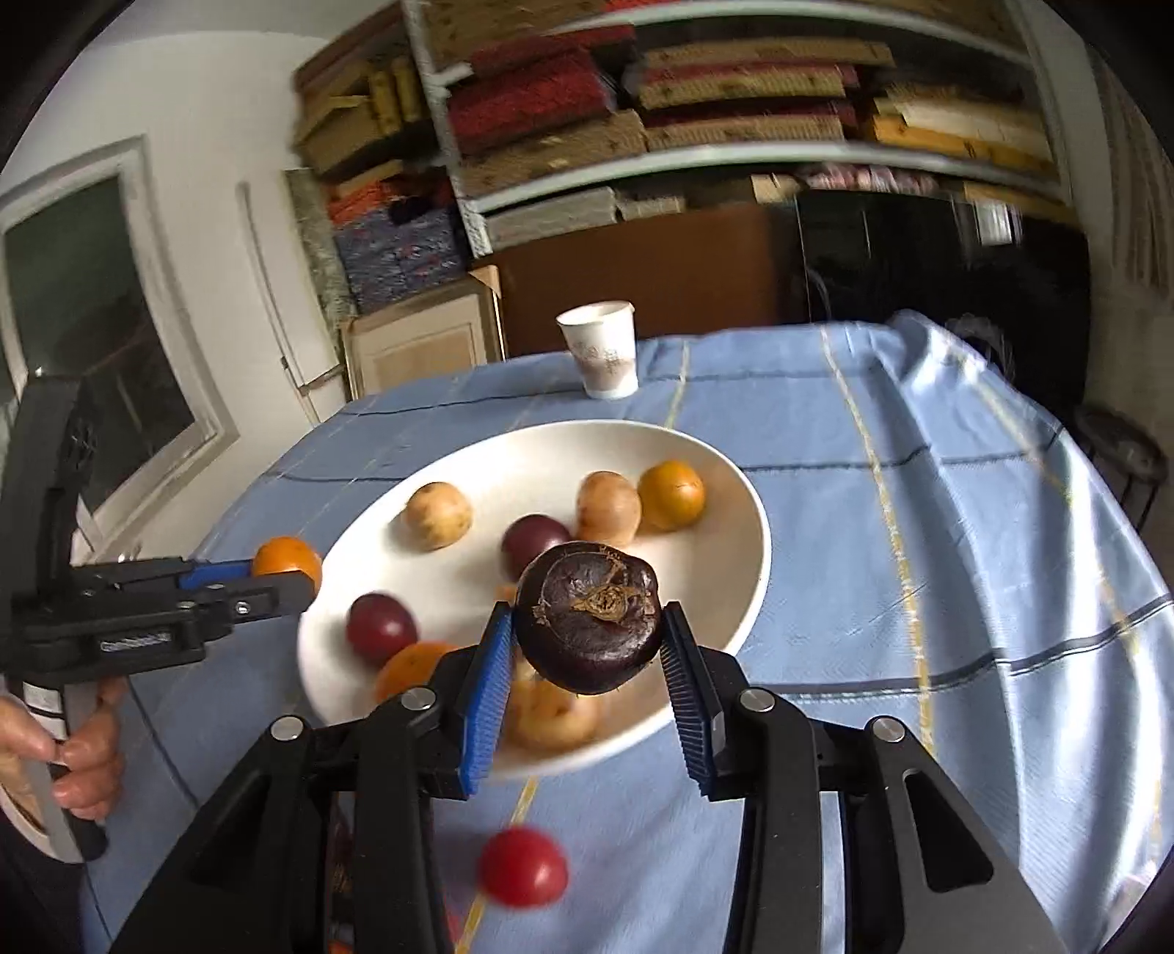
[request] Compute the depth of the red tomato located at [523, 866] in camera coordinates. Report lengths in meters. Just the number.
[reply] 0.109
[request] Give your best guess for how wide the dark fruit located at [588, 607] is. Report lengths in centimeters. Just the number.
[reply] 3.7
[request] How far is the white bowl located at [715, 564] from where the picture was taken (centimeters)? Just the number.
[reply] 21.6
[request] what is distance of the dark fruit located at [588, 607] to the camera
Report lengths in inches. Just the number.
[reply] 4.4
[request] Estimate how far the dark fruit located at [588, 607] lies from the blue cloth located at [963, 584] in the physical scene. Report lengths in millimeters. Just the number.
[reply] 191
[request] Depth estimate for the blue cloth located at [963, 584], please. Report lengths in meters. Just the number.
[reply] 0.163
